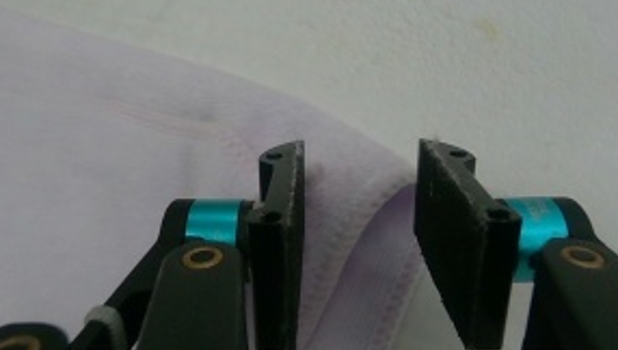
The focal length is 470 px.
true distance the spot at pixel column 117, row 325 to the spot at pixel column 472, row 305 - 5.4 cm.
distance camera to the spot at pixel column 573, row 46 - 14.1 cm.
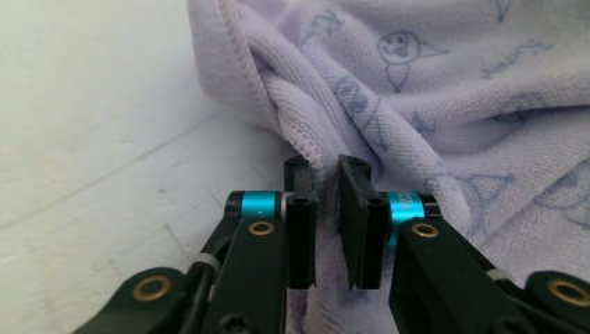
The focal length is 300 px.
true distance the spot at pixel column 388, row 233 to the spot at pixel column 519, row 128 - 7.4 cm.
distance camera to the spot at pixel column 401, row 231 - 6.9 cm.
